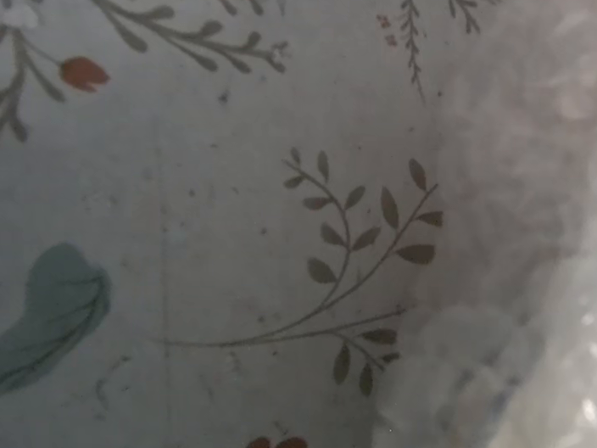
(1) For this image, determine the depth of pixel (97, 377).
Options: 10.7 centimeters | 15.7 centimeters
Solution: 10.7 centimeters
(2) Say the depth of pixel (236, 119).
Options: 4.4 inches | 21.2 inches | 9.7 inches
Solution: 4.4 inches
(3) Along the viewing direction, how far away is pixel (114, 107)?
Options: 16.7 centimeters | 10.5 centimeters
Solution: 10.5 centimeters
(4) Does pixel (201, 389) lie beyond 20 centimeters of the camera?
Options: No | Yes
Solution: No
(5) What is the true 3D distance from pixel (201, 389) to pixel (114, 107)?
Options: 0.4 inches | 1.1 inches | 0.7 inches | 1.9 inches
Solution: 1.9 inches
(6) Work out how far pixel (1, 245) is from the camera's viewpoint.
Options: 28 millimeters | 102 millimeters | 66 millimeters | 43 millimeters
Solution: 102 millimeters
